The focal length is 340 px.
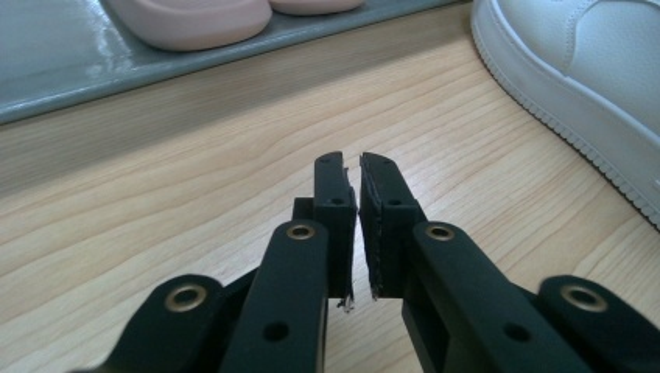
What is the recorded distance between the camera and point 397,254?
0.264ft

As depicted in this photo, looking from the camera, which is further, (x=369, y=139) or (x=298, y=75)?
(x=298, y=75)

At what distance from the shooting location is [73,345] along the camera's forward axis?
0.119 m

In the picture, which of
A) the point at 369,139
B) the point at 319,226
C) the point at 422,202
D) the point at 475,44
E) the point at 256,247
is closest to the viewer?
the point at 319,226

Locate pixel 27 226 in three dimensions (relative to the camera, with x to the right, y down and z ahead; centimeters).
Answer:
(-12.6, 1.6, 14.0)

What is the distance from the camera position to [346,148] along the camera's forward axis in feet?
0.619

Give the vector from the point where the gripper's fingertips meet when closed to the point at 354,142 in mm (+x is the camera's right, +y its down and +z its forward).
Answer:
(9, -21, 84)

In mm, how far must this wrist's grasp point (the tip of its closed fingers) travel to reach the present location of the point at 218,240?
73

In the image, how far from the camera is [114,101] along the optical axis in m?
0.183

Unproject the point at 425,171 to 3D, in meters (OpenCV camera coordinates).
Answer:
(0.053, -0.008, 0.187)

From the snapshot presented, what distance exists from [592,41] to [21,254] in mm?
302

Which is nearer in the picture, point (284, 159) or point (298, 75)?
point (284, 159)

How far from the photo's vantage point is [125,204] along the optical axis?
0.497 ft

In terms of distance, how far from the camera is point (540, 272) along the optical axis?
0.530 feet

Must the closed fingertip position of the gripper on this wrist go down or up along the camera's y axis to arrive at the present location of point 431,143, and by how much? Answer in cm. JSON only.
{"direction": "up", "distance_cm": 2.1}

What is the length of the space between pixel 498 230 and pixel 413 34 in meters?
0.170

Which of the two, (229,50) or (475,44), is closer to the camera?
(229,50)

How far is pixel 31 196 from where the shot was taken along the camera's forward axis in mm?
147

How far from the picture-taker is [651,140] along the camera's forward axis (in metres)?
0.177

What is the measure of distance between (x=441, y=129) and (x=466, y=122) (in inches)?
0.81

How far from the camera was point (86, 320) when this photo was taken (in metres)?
0.124

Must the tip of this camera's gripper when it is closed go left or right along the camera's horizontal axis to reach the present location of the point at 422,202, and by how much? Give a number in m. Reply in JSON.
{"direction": "right", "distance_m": 0.043}

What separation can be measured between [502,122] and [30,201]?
26.0cm

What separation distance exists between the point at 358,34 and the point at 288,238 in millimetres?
223

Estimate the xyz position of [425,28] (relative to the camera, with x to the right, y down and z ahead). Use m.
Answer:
(0.078, -0.128, 0.273)

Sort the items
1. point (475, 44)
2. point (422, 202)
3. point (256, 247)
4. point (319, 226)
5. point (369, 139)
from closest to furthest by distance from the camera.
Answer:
point (319, 226) < point (256, 247) < point (422, 202) < point (369, 139) < point (475, 44)
